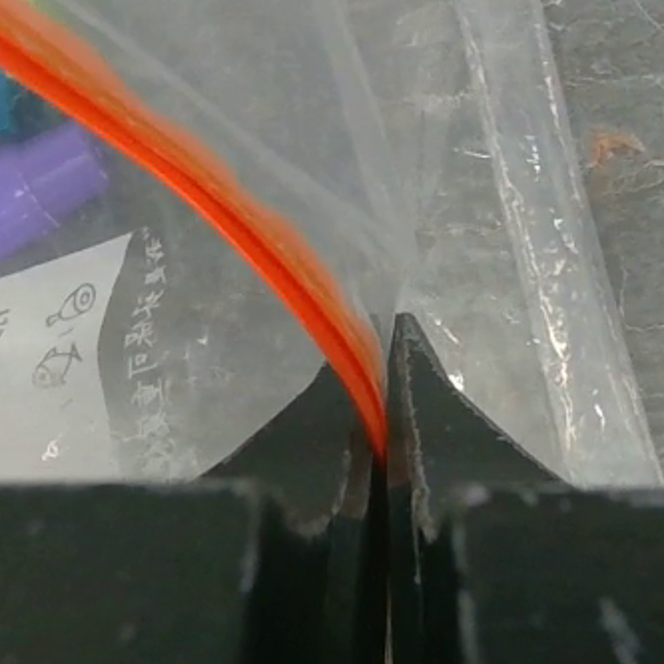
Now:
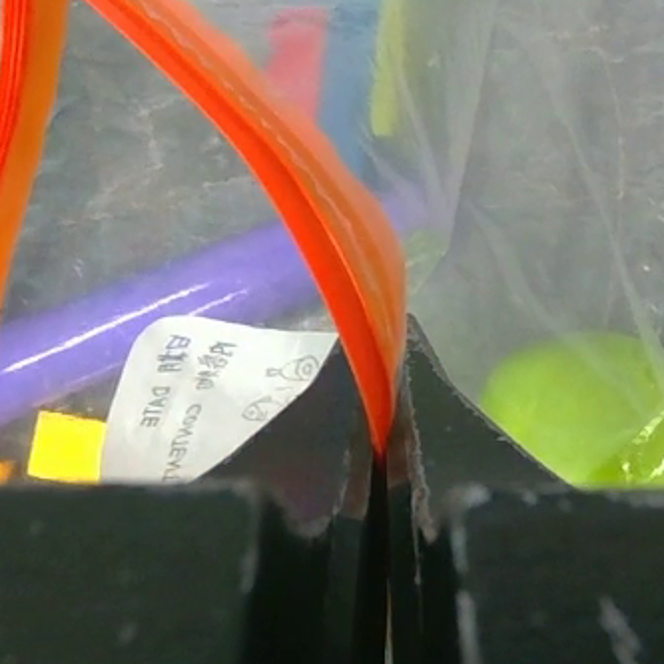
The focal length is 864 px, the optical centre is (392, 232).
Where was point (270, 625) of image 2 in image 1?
on the gripper
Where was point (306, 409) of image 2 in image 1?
on the gripper
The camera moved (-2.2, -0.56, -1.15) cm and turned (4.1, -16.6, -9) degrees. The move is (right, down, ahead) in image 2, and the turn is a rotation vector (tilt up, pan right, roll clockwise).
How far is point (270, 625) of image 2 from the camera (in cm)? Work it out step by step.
In image 1: it moves with the camera, so can't triangulate
Depth ≈ 3.8 cm
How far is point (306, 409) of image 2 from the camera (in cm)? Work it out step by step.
In image 1: it moves with the camera, so can't triangulate
Depth ≈ 9.9 cm
